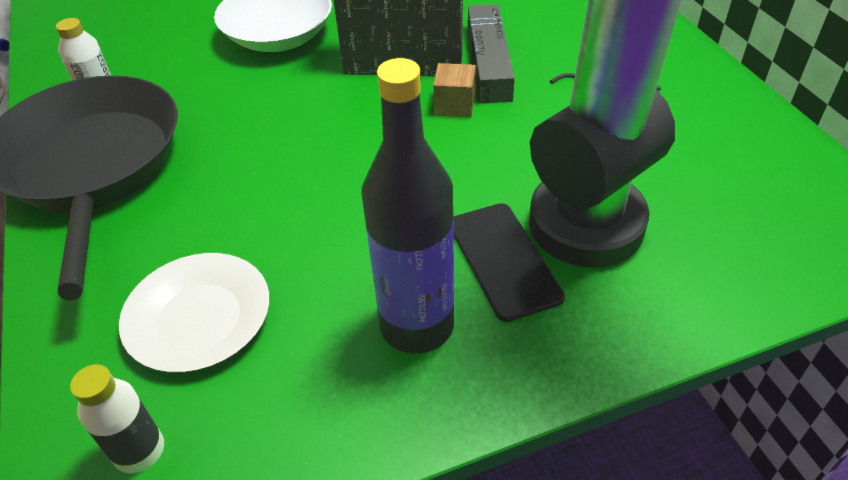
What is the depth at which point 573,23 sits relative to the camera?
3.624 feet

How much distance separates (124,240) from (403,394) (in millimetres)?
384

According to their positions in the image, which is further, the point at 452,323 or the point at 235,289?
the point at 235,289

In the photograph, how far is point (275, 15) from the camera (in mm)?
1138

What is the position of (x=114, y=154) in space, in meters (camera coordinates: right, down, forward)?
(-0.397, -0.110, 0.925)

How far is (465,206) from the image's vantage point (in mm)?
844

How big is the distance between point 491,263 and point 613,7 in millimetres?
297

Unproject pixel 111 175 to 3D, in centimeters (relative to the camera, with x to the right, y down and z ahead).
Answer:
(-38.9, -8.0, 89.8)

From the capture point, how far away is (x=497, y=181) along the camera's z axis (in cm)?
87.1

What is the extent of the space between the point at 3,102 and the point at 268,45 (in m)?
1.142

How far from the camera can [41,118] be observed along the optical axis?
95.6cm

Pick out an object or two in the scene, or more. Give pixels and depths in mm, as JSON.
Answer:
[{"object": "plate", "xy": [194, 312], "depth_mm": 747}, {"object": "bowl", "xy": [271, 22], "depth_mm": 1130}]

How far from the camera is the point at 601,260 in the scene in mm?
761

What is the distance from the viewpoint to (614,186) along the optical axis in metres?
0.687

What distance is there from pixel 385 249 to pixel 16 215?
0.523 m

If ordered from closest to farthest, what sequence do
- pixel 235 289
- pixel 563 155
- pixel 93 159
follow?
pixel 563 155
pixel 235 289
pixel 93 159

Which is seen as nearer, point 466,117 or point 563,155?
point 563,155

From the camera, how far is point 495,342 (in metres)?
0.713
